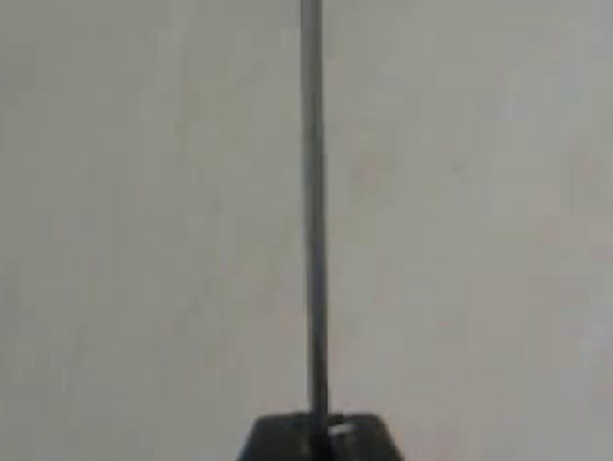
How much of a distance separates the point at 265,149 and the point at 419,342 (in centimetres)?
4.5

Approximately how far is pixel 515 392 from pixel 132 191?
0.080m

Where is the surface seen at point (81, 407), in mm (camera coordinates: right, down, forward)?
(-43, 34, 183)

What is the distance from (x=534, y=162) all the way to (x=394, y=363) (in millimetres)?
44

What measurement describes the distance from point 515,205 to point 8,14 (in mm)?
98

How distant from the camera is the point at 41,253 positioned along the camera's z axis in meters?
0.180

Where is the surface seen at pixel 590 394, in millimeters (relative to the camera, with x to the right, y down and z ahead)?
(51, 30, 172)

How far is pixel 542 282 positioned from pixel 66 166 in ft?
0.294

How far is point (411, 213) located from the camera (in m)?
0.171

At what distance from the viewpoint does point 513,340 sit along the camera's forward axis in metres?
0.172

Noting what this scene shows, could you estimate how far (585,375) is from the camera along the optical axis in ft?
0.562

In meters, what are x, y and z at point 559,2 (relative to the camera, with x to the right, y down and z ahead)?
(0.043, -0.039, 0.163)

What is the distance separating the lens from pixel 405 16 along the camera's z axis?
0.546 feet

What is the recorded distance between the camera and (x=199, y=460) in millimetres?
181

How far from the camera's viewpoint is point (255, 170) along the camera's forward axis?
0.567 ft

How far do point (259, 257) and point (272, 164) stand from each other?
1.7 centimetres

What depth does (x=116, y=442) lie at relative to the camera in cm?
18.3

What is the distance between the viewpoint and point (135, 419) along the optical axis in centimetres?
18.2
